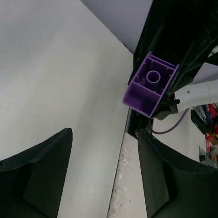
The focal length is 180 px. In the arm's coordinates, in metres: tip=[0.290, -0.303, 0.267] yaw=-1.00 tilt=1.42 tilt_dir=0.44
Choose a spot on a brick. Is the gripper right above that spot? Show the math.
Brick: pixel (150, 84)
Going straight down, the gripper lands at: (14, 169)
Error right in the image ≈ 0.029 m
Error up in the image ≈ 0.048 m
Image right, in the arm's axes = (cos(yaw), sin(yaw)) = (cos(-1.00), sin(-1.00)) = (0.540, -0.841)
Image up, in the arm's axes = (-sin(yaw), cos(yaw)) = (0.841, 0.540)
Move = error right · image right + error up · image up = 0.029 · (0.540, -0.841) + 0.048 · (0.841, 0.540) = (0.056, 0.002) m
New position = tip + move = (0.290, -0.303) + (0.056, 0.002) = (0.346, -0.301) m
Distance to move = √(0.056² + 0.002²) = 0.056 m
Lined up (within 0.02 m)? 0.056 ≥ 0.02, so no
